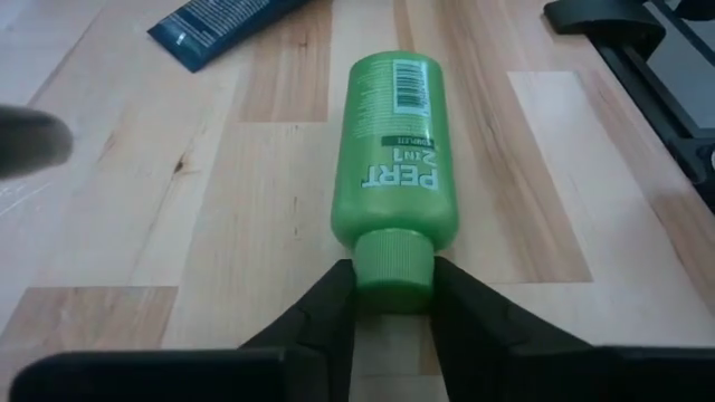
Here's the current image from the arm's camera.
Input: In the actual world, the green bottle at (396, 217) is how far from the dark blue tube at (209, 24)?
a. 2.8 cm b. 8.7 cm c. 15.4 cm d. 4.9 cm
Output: c
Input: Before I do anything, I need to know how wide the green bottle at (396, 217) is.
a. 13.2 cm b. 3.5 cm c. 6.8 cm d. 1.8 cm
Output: b
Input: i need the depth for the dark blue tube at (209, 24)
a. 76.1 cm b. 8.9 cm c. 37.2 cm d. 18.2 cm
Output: d
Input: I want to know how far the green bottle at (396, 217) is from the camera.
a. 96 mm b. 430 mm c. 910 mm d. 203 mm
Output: a
